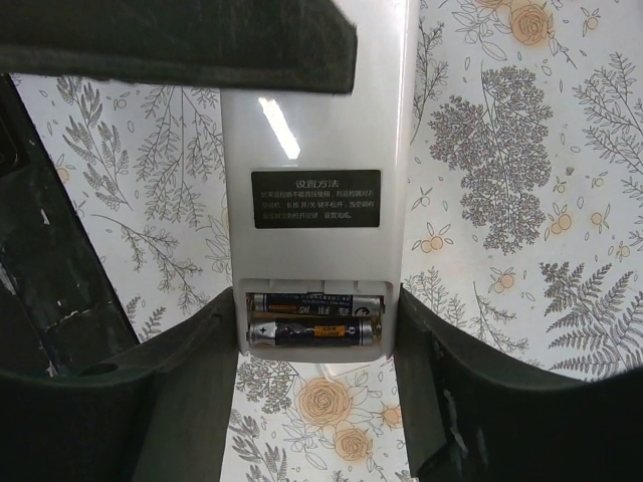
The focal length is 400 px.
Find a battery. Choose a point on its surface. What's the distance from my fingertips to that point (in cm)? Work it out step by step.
Where the fingertips would meet: pixel (318, 296), depth ≈ 14.9 cm
Battery: pixel (308, 330), depth ≈ 12.6 cm
Ahead = object depth − fingertip depth = 12.6 − 14.9 = -2.3 cm
Right of the fingertips ≈ -0.3 cm
Down from the fingertips ≈ 0.8 cm
Total distance = √(ahead² + right² + down²) = √((-2.3)² + (-0.3)² + 0.8²) = 2.5 cm
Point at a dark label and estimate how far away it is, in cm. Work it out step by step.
Position in the image: (291, 198)
Opposite edges: (253, 199), (380, 198)
Apparent size = √((380 − 253)² + (199 − 198)²) = 127 px
Physical size ≈ 3.6 cm
Distance = focal length × physical size ÷ apparent size = 400 × 3.6 ÷ 127 = 11.3 cm
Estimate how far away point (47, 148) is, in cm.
27.4
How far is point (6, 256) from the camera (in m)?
0.28
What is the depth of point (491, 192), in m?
0.28
